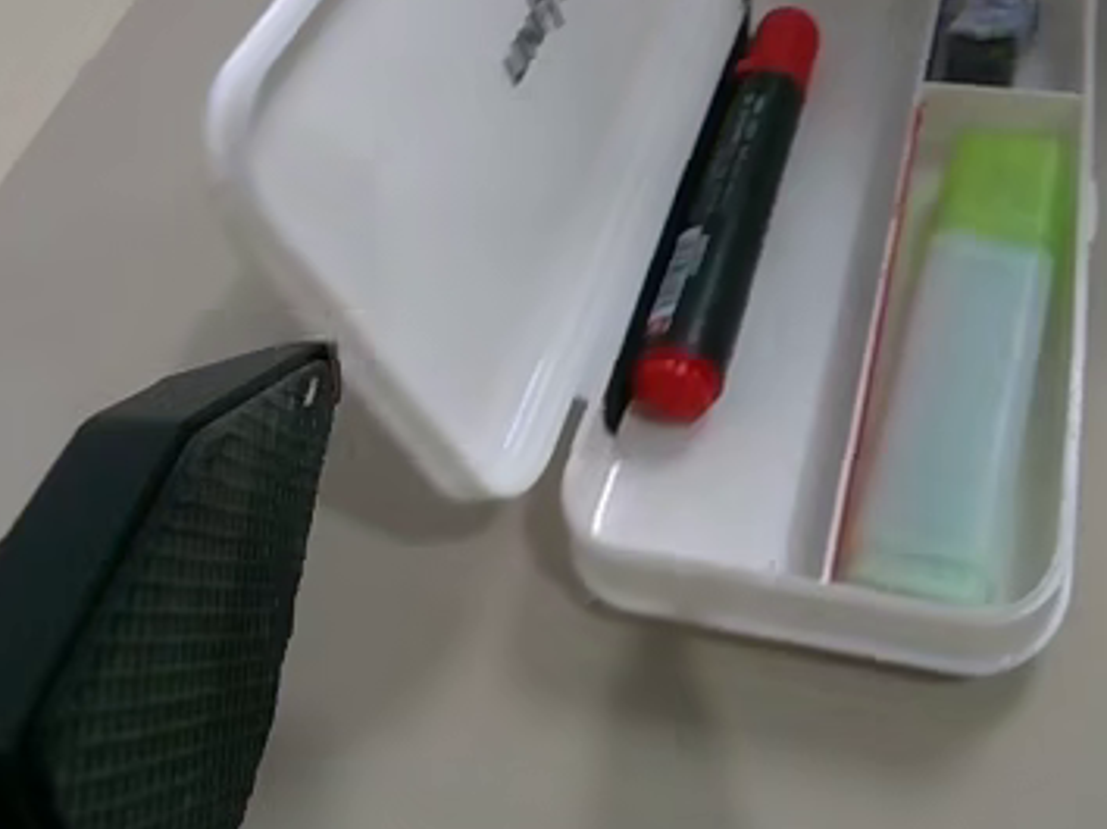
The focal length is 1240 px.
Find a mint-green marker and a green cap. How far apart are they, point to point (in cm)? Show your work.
Mint-green marker: pixel (936, 527), depth ≈ 20.5 cm
Green cap: pixel (1005, 186), depth ≈ 25.5 cm
Gap in the image plane ≈ 6.7 cm
Depth gap = 25.5 − 20.5 = 5.0 cm
Distance = √(gap in the image plane² + depth gap²) = √(6.7² + 5.0²) = 8.4 cm
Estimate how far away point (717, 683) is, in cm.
20.2
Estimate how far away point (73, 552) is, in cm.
6.6
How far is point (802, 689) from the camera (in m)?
0.200
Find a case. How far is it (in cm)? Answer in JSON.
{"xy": [458, 120], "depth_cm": 20.8}
